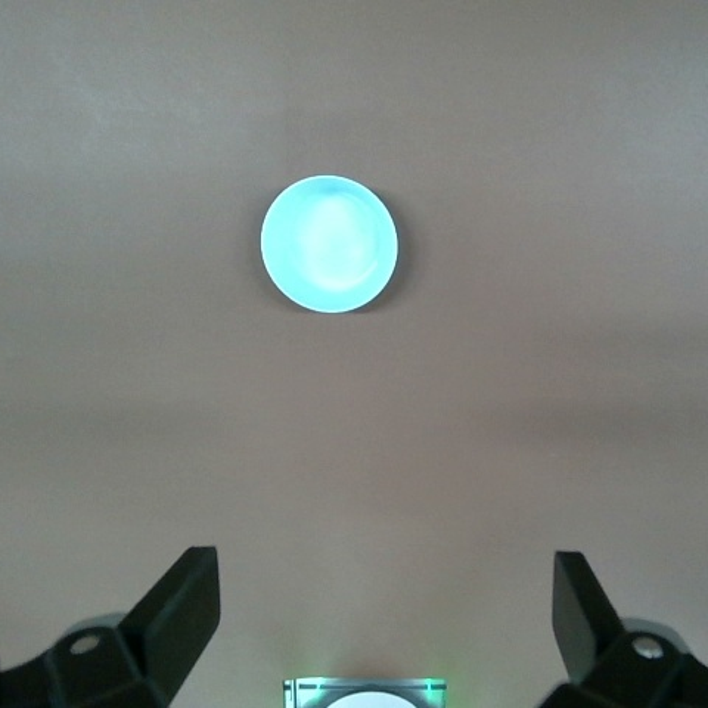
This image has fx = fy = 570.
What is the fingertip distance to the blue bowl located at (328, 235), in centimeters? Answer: Roughly 42.2 cm.
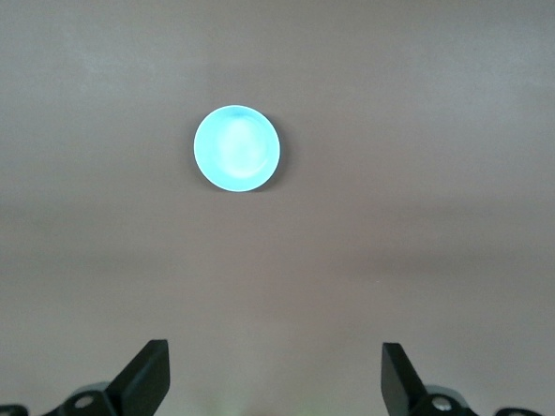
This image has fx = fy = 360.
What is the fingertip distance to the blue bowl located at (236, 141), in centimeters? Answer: Roughly 42.7 cm.
